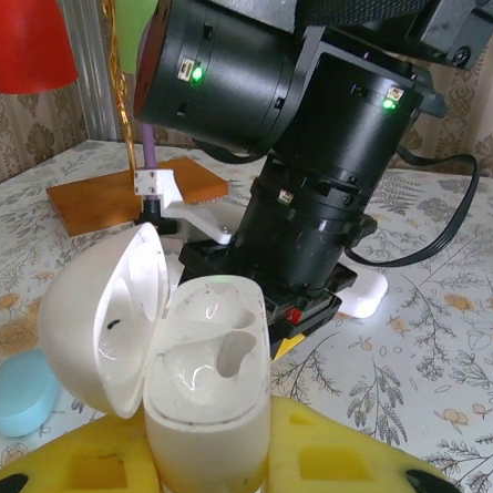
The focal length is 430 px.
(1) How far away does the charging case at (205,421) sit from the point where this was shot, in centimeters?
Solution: The depth is 6 cm.
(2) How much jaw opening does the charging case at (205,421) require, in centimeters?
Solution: Around 4 cm, I'd say.
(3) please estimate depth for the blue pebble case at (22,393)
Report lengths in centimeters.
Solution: Around 27 cm.
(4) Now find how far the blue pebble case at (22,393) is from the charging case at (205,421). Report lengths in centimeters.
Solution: About 25 cm, straight-line.
